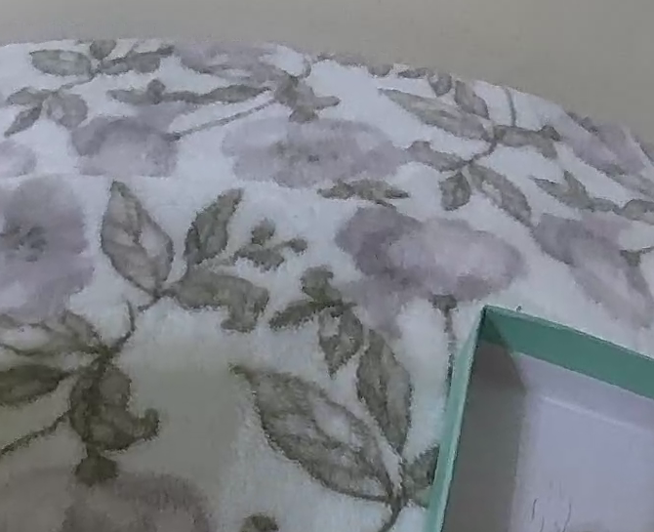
the teal-rimmed white tray at pixel column 440, row 495 range from camera - 0.134 m.
farther target (pixel column 363, row 148, pixel column 415, row 1) - Pixel column 415, row 1.
pixel column 51, row 292 range from camera - 0.202 m.
pixel column 561, row 388 z-depth - 0.185 m.
